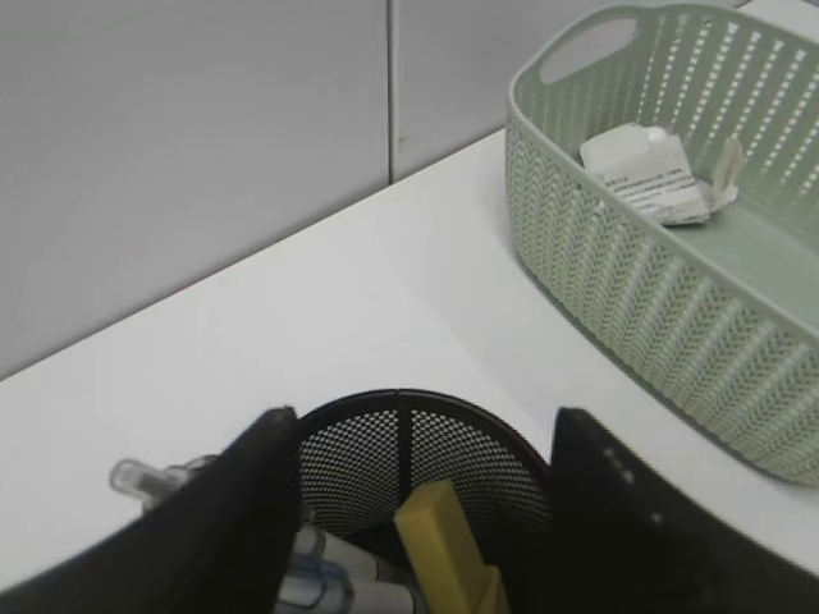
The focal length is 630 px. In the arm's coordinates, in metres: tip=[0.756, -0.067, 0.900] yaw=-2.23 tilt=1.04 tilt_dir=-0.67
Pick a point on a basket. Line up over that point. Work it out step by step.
Basket: pixel (614, 274)
Where the gripper would land: (411, 600)
Error right in the picture ~ 0.076 m
Error up in the picture ~ 0.103 m
Picture right, in the arm's axes = (cos(yaw), sin(yaw)) = (cos(-2.23), sin(-2.23)) = (-0.612, -0.790)
Picture up, in the arm's axes = (-sin(yaw), cos(yaw)) = (0.790, -0.612)
Move = error right * picture right + error up * picture up = 0.076 * (-0.612, -0.790) + 0.103 * (0.790, -0.612) = (0.035, -0.123) m
Target = tip + move = (0.756, -0.067) + (0.035, -0.123) = (0.791, -0.190) m
Length of the move = sqrt(0.035**2 + (-0.123)**2) = 0.128 m
Lined up before moving (within 0.02 m)? 0.128 >= 0.02, so no
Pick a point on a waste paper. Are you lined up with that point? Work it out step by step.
Waste paper: pixel (653, 186)
Where the gripper would land: (411, 600)
Error right in the picture ~ 0.122 m
Error up in the picture ~ 0.191 m
Picture right, in the arm's axes = (cos(yaw), sin(yaw)) = (cos(-2.23), sin(-2.23)) = (-0.612, -0.790)
Picture up, in the arm's axes = (-sin(yaw), cos(yaw)) = (0.790, -0.612)
Move = error right * picture right + error up * picture up = 0.122 * (-0.612, -0.790) + 0.191 * (0.790, -0.612) = (0.076, -0.213) m
Target = tip + move = (0.756, -0.067) + (0.076, -0.213) = (0.832, -0.280) m
Length of the move = sqrt(0.076**2 + (-0.213)**2) = 0.226 m
Lined up (within 0.02 m)? 0.226 >= 0.02, so no
